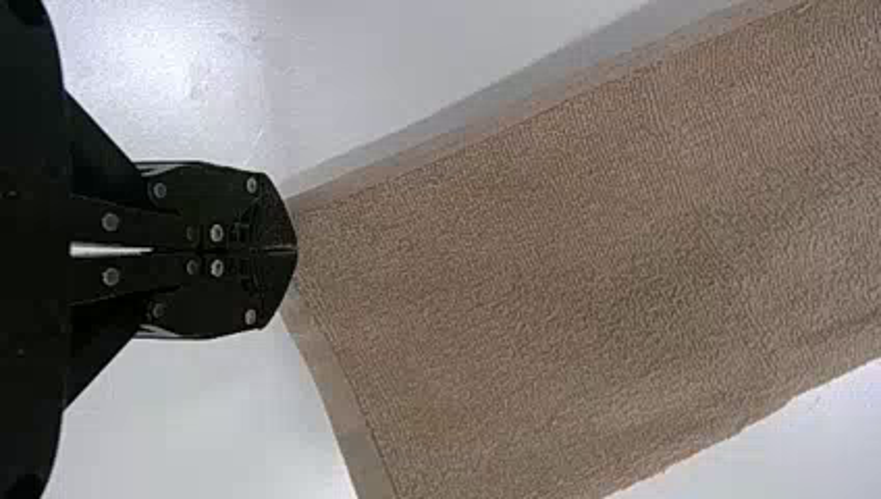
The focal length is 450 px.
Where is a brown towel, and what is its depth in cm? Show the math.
Location: (589, 281)
Edge pixels: (552, 90), (704, 446)
Apparent size = sqrt((704 - 552)^2 + (446 - 90)^2) = 387 px
True size ≈ 19.3 cm
Depth = focal length * true size / apparent size = 450 * 19.3 / 387 = 22.4 cm
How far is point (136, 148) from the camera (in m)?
0.204
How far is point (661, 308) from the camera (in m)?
0.222
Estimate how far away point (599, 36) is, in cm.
19.8
